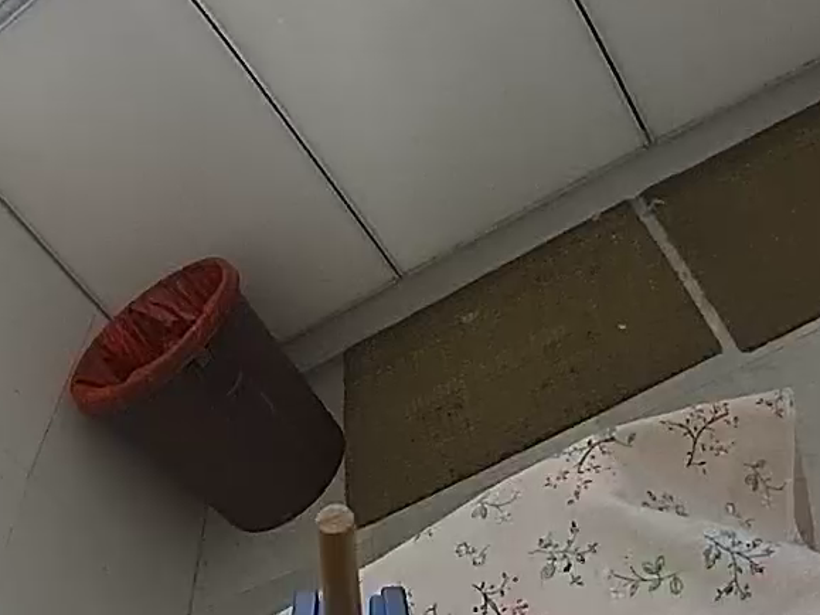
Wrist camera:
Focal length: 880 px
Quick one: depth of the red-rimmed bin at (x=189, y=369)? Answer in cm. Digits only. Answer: 100.2
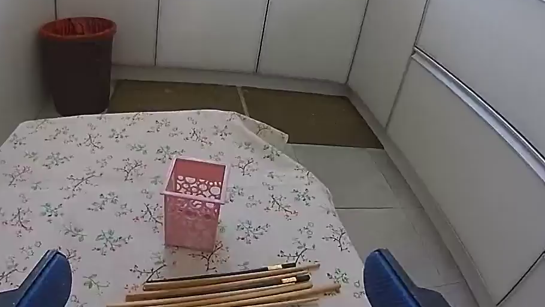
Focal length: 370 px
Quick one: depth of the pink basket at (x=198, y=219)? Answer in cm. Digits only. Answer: 46.1
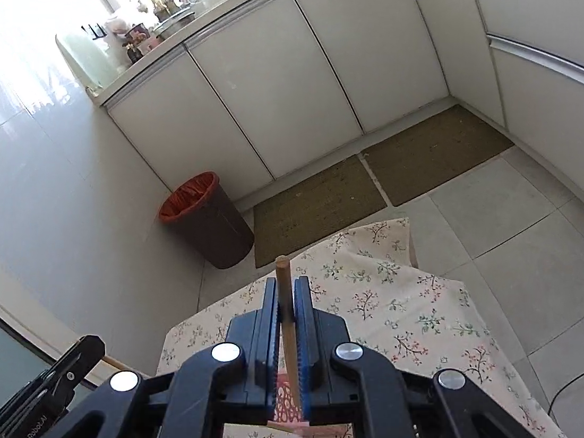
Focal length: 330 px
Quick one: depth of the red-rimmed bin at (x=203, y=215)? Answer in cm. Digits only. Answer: 106.8
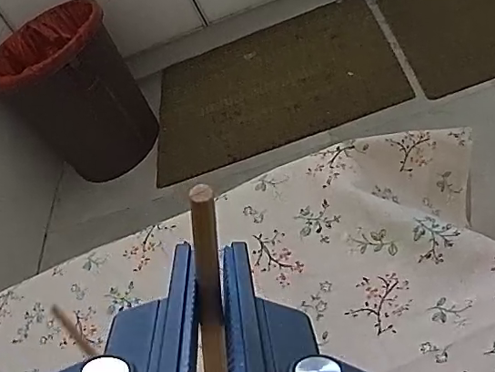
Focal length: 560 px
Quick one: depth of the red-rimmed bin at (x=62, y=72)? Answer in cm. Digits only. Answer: 94.8
